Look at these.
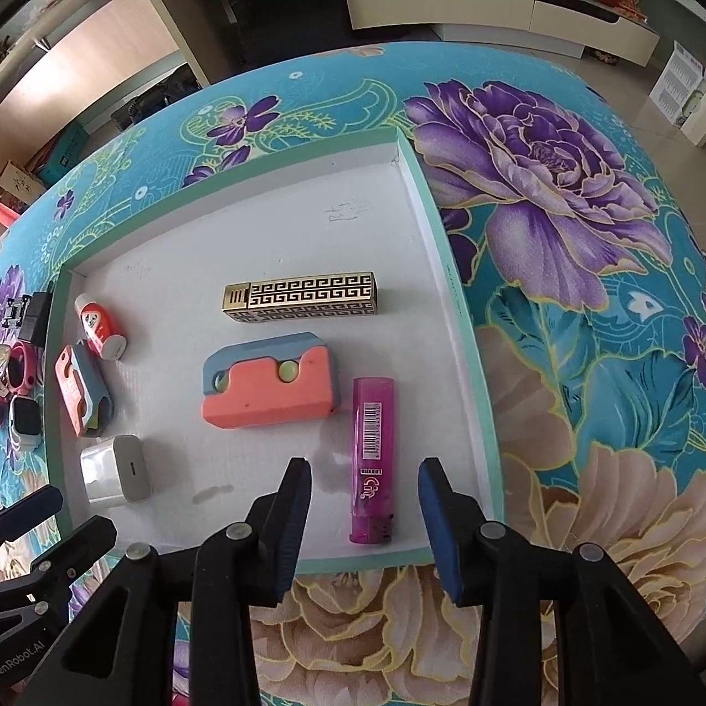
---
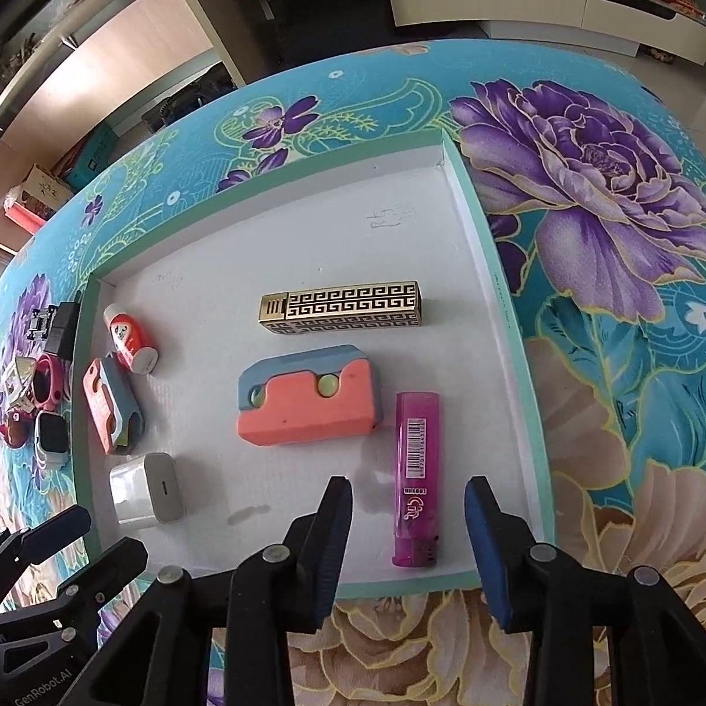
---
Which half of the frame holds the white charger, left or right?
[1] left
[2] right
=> [1] left
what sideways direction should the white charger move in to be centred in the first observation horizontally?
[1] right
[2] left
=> [1] right
